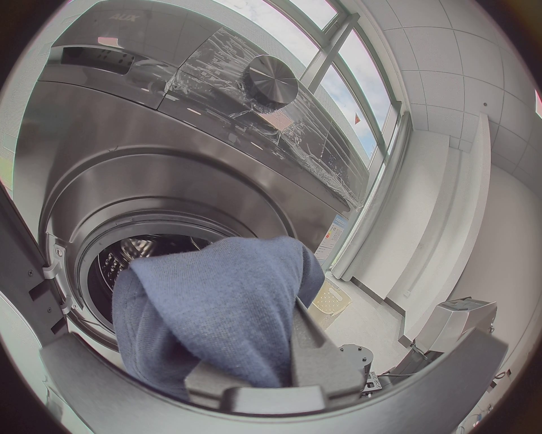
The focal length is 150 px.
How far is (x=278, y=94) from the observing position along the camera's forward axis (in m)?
0.12

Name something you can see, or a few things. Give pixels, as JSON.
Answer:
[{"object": "cloth", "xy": [226, 316]}]

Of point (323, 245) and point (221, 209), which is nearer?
point (221, 209)

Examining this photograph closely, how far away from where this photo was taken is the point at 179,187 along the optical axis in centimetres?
13.5

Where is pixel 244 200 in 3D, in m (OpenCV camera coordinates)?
(-0.032, -0.019, 0.175)

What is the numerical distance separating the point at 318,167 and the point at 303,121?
0.217 ft

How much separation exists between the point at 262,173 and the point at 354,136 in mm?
1709

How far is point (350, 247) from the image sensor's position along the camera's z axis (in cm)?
187.6

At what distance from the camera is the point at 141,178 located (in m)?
0.11

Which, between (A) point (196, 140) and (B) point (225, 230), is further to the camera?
(B) point (225, 230)

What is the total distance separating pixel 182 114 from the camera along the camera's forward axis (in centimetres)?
10.2

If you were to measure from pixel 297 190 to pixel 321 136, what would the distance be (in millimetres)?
85

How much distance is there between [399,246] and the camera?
64.22 inches

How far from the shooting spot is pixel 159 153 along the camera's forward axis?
0.11 meters

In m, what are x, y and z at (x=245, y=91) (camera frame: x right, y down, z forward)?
(-0.024, -0.119, 0.112)

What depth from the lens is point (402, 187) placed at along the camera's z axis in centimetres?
166.0

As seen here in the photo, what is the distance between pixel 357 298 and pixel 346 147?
6.819 feet
